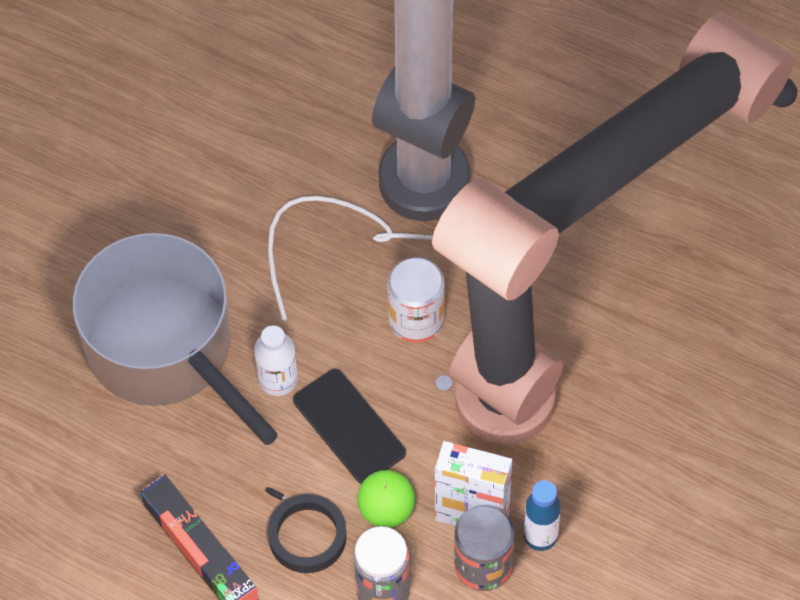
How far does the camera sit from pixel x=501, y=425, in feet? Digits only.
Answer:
11.3
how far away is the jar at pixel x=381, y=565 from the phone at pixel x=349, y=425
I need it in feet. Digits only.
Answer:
0.9
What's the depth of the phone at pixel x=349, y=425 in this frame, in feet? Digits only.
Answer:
11.4
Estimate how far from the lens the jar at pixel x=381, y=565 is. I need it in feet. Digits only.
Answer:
10.6
